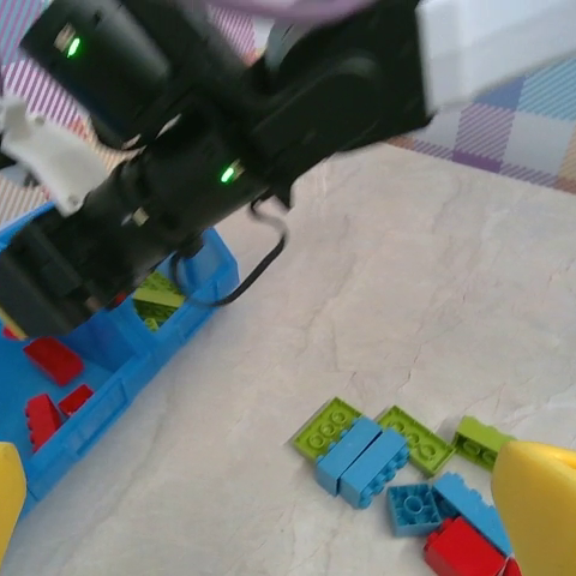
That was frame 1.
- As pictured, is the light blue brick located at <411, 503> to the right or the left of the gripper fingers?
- right
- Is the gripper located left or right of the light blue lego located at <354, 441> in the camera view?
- left
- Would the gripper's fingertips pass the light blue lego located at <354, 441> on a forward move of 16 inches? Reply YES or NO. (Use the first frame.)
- YES
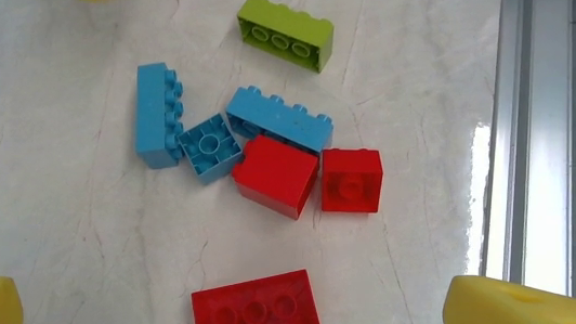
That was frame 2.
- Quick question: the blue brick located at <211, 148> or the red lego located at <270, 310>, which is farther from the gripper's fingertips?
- the blue brick
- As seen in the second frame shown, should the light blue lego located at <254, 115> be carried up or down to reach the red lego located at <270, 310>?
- down
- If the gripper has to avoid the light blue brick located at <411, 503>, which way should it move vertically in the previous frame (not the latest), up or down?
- up
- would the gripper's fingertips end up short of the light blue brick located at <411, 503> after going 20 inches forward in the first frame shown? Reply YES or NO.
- NO
